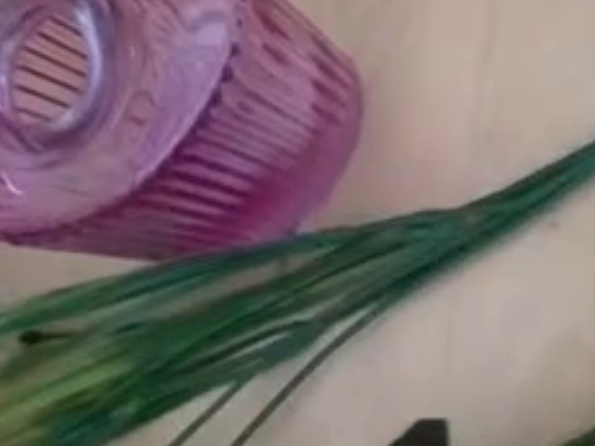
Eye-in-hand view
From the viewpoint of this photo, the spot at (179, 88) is 14.2 centimetres away.
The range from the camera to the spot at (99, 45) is 14.5 centimetres.
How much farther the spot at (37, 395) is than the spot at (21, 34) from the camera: 6.5 centimetres.
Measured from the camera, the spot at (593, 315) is 18.0 centimetres away.
